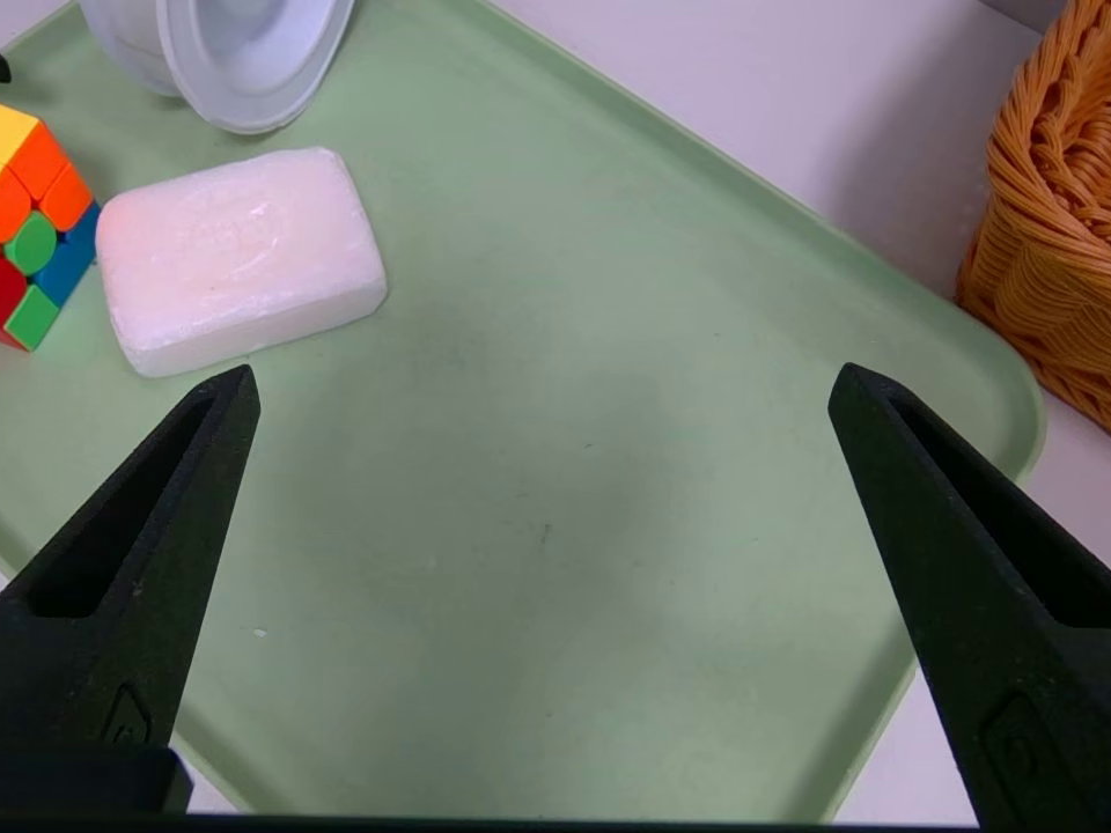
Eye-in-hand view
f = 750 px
Do you know how wide the soap bar at column 236, row 250 is? Reply in plain English.
Answer:
The real-world width of the soap bar at column 236, row 250 is close to 8.4 centimetres.
i need the depth for the green tray at column 556, row 614
Reply in plain English.
Answer:
The z-distance from the camera to the green tray at column 556, row 614 is 23.0 centimetres.
the orange basket at column 1086, row 281 or the soap bar at column 236, row 250 nearer to camera
Reply in plain English.
Answer:
Of the orange basket at column 1086, row 281 and the soap bar at column 236, row 250, nearest the camera position is the orange basket.
